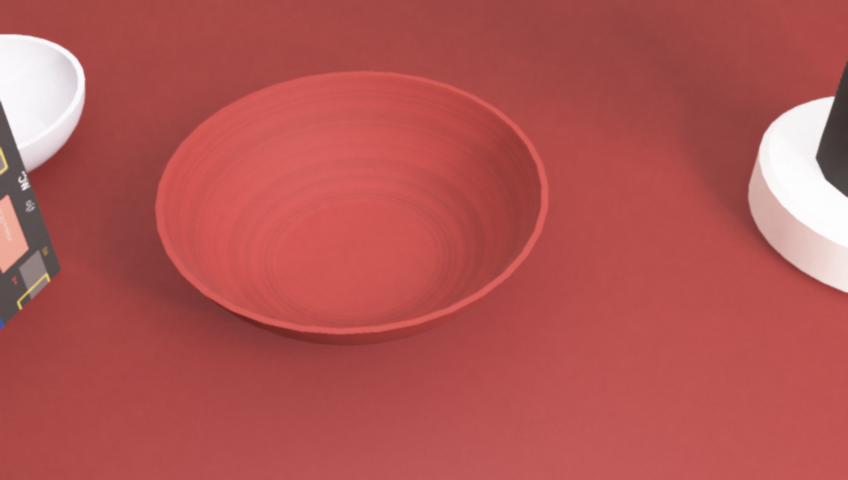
how far away is the bowl @ <352, 206> from the surface at <31, 158>
Use meters.
about 0.169 m
If I drew a straight line from the surface at <506, 194> to the surface at <536, 141>, how long would it be? Use meters.
about 0.088 m
is the surface at <550, 173> closer than 0.3 m to the camera
Answer yes or no.
no
Which of the surface at <67, 441> and the bowl @ <352, 206> is the camera farther from?
the bowl @ <352, 206>
Compare the depth of the surface at <536, 141> and the surface at <32, 5>. Which is farther?
the surface at <32, 5>
